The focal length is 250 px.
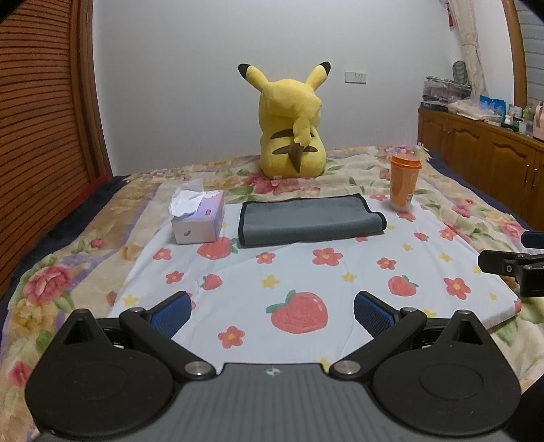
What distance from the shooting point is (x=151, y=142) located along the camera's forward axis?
1.651 m

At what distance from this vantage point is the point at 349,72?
152.3 cm

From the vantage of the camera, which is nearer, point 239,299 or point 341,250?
point 239,299

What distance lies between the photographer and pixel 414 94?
1.595 metres

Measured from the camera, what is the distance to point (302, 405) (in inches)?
1.83

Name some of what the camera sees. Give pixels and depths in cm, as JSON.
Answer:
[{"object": "white strawberry-and-flower cloth", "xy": [306, 272], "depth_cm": 40.2}]

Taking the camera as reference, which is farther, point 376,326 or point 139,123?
point 139,123

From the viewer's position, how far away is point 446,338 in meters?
0.067

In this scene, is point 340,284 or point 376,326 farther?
point 340,284

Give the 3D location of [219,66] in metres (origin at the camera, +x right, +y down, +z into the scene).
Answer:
(-0.382, -1.163, 1.437)

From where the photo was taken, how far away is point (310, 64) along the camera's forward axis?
1.487m

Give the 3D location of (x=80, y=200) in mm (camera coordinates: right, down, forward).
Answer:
(-663, -120, 669)

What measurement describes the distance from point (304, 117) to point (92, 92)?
5.573 ft

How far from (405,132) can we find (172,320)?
220.4 cm

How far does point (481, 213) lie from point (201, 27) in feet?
6.289

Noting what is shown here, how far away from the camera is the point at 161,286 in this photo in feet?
1.252

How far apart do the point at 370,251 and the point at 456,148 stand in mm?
1538

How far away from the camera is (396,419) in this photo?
0.126 ft
